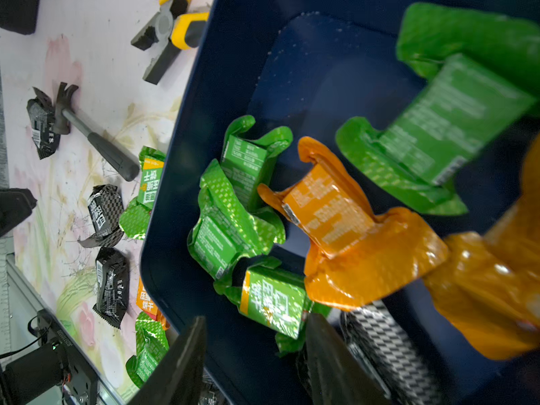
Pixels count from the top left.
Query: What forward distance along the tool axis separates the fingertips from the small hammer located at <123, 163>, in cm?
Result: 16 centimetres
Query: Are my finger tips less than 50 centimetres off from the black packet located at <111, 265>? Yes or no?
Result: yes
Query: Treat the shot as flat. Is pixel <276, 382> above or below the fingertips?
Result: below
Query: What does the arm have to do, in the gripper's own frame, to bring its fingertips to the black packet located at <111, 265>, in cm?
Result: 16 centimetres left, 9 centimetres down and 14 centimetres forward
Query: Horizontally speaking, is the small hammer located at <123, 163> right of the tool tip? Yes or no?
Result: no
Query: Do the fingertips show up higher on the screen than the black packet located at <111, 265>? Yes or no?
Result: no
